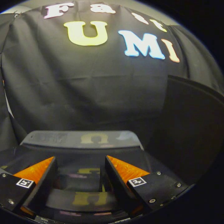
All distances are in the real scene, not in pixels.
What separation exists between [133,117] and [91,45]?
0.677m

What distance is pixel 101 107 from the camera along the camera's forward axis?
691 millimetres

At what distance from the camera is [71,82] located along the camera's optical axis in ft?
1.884

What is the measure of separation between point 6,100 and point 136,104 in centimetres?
91.9

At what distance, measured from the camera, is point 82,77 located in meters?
0.591

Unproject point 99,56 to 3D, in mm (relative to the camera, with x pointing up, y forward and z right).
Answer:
(422, 587, -55)

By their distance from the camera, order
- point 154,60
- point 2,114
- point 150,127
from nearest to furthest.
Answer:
point 2,114
point 154,60
point 150,127

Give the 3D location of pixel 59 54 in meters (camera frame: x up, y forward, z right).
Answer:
(0.427, 0.484, -0.291)

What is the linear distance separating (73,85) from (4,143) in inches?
24.90

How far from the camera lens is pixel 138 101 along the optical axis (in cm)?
76.0

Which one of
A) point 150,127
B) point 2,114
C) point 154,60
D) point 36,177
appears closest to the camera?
point 36,177

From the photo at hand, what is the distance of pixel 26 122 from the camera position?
0.502 m

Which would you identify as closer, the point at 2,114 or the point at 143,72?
the point at 2,114

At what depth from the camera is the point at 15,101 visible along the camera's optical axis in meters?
0.413

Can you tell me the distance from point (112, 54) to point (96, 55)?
0.359 ft

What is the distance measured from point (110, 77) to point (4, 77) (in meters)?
0.693

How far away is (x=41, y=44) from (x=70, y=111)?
58.9cm

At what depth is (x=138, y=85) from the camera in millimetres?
718

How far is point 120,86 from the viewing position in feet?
2.250

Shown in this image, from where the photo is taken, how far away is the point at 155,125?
0.878 meters

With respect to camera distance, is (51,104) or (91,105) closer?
(51,104)

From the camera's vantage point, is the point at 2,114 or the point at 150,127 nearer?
the point at 2,114

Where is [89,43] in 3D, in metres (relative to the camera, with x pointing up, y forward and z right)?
(0.539, 0.534, -0.106)
